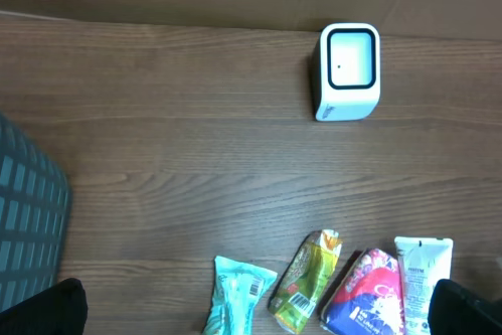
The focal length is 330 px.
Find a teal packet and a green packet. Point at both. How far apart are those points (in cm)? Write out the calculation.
Teal packet: pixel (244, 281), depth: about 43.1 cm
Green packet: pixel (301, 290), depth: about 41.4 cm
Gap across the image: about 7.2 cm
Depth gap = 43.1 - 41.4 = 1.7 cm
Total distance = sqrt(gap across the image^2 + depth gap^2) = sqrt(7.2^2 + 1.7^2) = 7.4 cm
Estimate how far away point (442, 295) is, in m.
0.09
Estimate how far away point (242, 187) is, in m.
0.49
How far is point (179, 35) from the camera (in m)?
0.54
